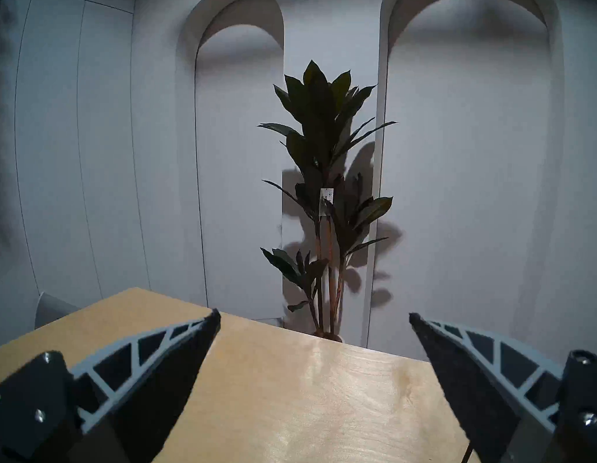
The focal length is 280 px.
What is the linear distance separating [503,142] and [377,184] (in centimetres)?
63.3

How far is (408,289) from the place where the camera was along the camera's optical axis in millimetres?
1549

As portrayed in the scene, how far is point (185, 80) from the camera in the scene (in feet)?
5.97

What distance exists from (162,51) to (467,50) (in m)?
1.80

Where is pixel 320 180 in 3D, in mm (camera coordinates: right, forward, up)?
(91, 1200, 221)

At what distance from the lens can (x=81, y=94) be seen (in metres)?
1.57

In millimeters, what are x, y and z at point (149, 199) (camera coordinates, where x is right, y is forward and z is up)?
(-1083, 2035, 236)

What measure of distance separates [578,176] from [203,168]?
2.13 metres

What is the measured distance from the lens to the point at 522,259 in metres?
1.24

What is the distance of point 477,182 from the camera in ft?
4.21

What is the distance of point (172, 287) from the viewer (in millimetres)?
2147

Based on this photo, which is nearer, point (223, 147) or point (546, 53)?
point (546, 53)

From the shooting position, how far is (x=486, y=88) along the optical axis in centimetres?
117.9

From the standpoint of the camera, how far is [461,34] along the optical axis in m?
1.18

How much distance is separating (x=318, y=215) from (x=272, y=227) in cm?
62.4

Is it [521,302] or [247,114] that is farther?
[247,114]

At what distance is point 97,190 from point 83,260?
0.46m

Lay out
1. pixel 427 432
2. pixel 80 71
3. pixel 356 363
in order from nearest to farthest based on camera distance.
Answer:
pixel 427 432 → pixel 356 363 → pixel 80 71

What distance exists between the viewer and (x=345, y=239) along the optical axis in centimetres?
132.0

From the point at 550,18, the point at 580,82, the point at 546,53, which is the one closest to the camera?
the point at 580,82

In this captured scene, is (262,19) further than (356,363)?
Yes

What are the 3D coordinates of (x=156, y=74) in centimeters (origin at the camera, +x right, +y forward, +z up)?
(-94.7, 178.1, 103.8)

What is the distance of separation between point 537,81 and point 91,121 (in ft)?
8.19
